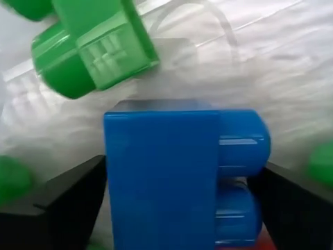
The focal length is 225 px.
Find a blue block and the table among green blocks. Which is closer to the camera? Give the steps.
Blue block: pixel (161, 174), depth ≈ 7.6 cm
Table among green blocks: pixel (64, 128), depth ≈ 10.9 cm
Compare the depths: 7.6 < 10.9
Answer: blue block
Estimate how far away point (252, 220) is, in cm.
8.4
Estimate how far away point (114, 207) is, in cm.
7.9
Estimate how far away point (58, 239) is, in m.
0.064
